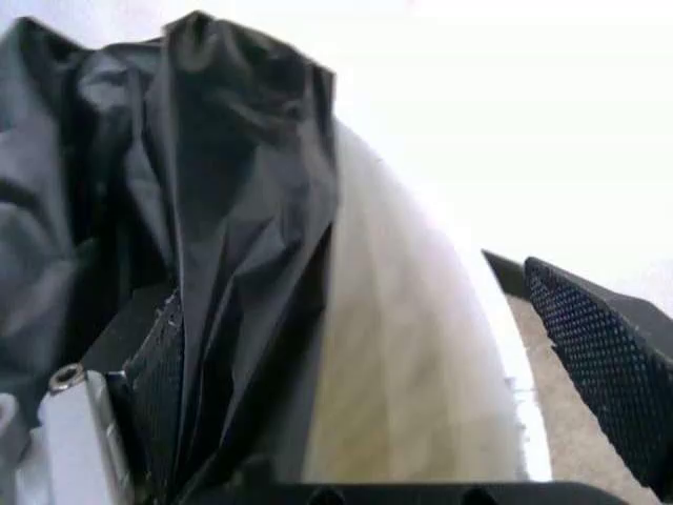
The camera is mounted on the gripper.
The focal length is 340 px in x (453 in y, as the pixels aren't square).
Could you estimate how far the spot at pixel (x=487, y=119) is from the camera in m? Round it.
Estimated at 0.40 m.
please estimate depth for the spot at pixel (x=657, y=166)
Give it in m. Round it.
0.39 m, roughly.
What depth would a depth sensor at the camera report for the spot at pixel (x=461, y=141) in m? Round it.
I'd estimate 0.42 m.
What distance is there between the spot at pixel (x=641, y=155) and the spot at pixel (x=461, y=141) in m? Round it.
Close to 0.20 m.
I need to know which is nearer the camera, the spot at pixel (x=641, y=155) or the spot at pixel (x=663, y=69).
The spot at pixel (x=663, y=69), by the look of it.
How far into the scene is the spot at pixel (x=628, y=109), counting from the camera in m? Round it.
About 0.36 m.
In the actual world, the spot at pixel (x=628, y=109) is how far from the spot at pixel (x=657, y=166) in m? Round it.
My estimate is 0.08 m.
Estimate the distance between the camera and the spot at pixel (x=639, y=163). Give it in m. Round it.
0.39 m from the camera.
